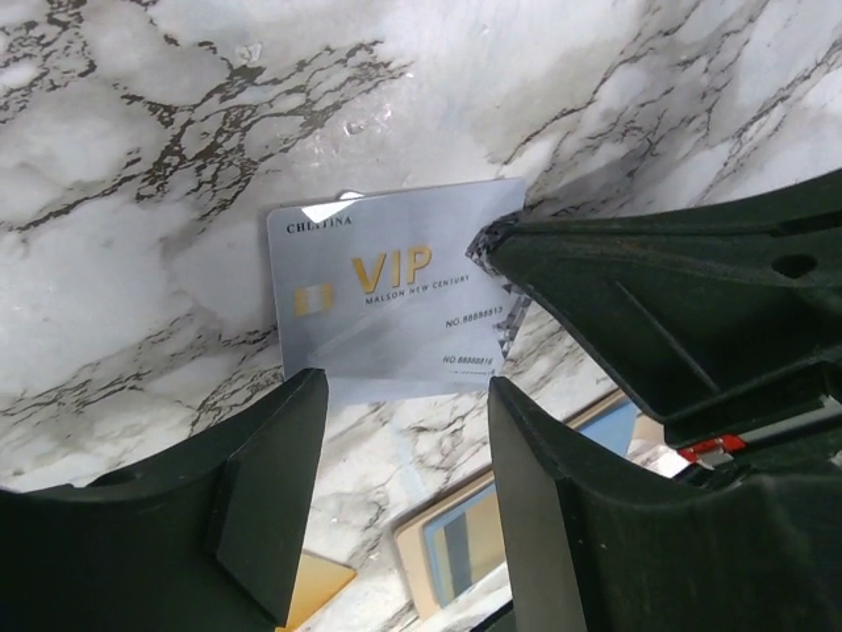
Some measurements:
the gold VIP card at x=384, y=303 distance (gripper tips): 30 mm.
